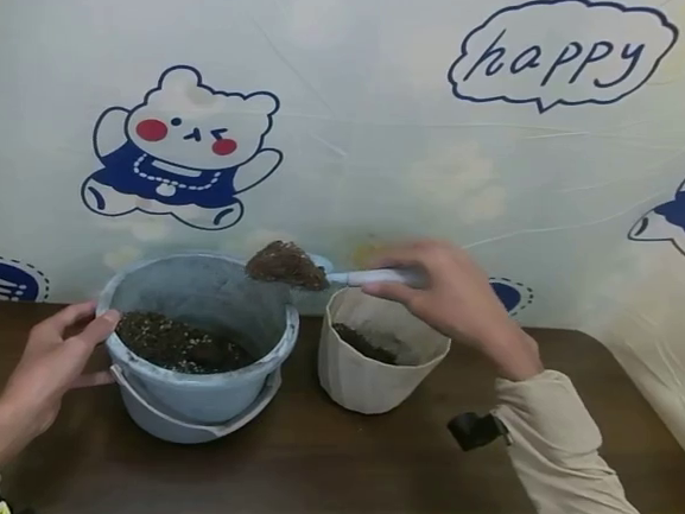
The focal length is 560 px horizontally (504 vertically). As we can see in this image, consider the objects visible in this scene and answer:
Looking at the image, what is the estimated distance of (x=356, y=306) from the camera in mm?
713

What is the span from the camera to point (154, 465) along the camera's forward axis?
0.552 meters

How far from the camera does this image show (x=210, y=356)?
651 mm

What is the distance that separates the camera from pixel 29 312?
0.674m

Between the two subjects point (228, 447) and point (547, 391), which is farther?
point (228, 447)

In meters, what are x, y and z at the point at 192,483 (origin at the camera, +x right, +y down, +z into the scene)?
(-0.151, 0.253, 0.550)

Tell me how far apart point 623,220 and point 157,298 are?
1.824 ft

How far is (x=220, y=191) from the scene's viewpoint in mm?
584

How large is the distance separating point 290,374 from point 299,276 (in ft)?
0.829

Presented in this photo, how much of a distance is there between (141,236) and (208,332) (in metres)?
0.154

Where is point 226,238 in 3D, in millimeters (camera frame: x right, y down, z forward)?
(-136, -24, 640)

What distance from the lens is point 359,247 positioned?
686 mm

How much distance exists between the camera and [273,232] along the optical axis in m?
0.648

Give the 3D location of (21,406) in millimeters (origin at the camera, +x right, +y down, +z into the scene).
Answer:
(-231, 121, 372)

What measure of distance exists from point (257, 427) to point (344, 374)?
117 millimetres

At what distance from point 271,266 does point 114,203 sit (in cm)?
20.1

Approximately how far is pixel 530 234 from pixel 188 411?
1.516ft

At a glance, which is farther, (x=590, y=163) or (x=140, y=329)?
(x=590, y=163)

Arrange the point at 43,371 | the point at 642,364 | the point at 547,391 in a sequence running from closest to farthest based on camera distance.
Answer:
1. the point at 43,371
2. the point at 547,391
3. the point at 642,364

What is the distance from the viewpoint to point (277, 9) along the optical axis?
1.480 ft

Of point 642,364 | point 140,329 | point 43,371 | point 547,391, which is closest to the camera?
point 43,371

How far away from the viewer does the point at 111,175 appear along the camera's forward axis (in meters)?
0.541
